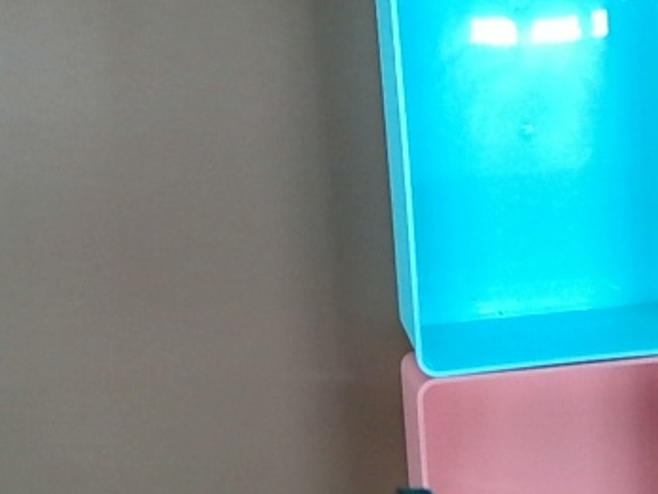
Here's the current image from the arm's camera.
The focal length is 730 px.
Measured from the camera, the spot at pixel <61, 466> is 60.2 cm away.
Taking depth into account, the spot at pixel <641, 373> and the spot at pixel <413, 279> are 25.7 cm apart.
The spot at pixel <227, 328> and the spot at pixel <587, 360> sit about 27.0 cm from each other.
Of the spot at pixel <413, 279> and the spot at pixel <227, 328>, nearest the camera position is the spot at pixel <413, 279>.
The camera is separated from the spot at pixel <0, 387> by 58.7 cm.
